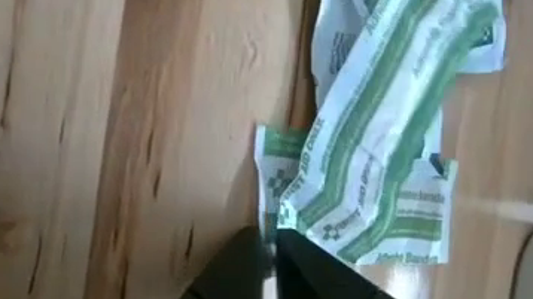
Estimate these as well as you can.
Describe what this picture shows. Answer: A dark gripper is close to a small overlapping pile of bandage packets on a wooden surface.
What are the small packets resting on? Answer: The packets are resting on a wooden surface.
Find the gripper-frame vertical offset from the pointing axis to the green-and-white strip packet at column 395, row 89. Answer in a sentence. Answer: Measured in the wrist cam image, the green-and-white strip packet at column 395, row 89's vertical distance from the end effector's aim line is 0.031 m up.
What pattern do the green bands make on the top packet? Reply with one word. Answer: Stripes
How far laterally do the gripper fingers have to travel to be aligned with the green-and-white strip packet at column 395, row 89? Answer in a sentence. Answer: The side offset from the fingertips to the green-and-white strip packet at column 395, row 89 works out to 0.032 m to the right.
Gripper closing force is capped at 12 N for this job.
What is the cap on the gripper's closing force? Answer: 12 N
